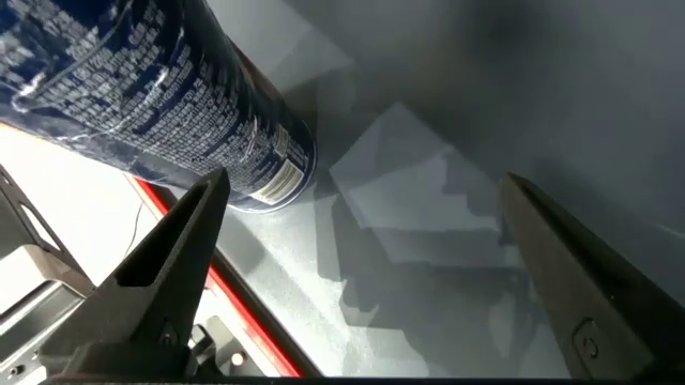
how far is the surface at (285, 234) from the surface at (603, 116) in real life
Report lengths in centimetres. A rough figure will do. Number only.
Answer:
18
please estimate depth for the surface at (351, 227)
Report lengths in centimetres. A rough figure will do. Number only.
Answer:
20
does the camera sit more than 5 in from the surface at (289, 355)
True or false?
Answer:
True
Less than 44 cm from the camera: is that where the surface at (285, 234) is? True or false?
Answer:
True
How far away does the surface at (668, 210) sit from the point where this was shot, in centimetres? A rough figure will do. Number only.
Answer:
16
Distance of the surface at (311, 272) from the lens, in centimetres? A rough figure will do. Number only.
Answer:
20
